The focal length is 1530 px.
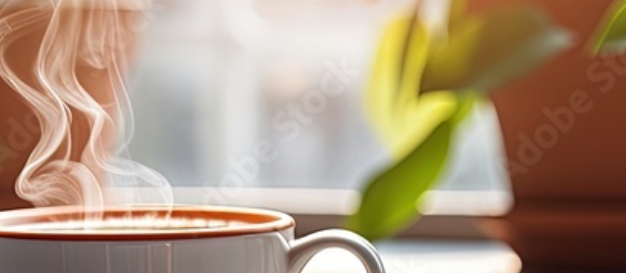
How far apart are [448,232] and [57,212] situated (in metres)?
0.67

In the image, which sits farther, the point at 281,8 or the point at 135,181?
the point at 281,8

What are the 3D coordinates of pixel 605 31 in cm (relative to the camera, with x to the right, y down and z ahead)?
(15, -5, 79)

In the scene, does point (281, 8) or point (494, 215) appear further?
point (281, 8)

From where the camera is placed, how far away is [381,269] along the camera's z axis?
2.01 ft

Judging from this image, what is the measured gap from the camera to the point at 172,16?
7.00 feet

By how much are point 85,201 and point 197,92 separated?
4.00ft

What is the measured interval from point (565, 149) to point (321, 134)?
1.38 metres

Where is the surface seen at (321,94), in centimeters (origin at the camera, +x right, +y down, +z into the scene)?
(1, -6, 231)

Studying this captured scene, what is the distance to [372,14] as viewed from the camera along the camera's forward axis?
2.18 metres

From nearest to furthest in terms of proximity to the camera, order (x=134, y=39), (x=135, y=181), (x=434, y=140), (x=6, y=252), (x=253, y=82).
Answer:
(x=6, y=252)
(x=434, y=140)
(x=134, y=39)
(x=135, y=181)
(x=253, y=82)

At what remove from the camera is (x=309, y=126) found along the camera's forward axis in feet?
7.66

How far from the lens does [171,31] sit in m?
2.04

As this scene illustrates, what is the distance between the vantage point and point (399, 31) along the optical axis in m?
1.07

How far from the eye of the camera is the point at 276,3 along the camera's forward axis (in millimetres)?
2251

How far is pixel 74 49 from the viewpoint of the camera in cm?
105

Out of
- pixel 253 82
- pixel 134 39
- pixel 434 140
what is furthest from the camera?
pixel 253 82

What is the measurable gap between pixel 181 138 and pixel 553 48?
1.42 metres

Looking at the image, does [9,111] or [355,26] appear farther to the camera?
[355,26]

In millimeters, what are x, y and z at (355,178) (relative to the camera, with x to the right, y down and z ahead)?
(65, 66, 2384)

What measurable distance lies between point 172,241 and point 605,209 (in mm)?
456

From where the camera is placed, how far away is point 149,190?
145 centimetres

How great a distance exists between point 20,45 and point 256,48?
0.99 m
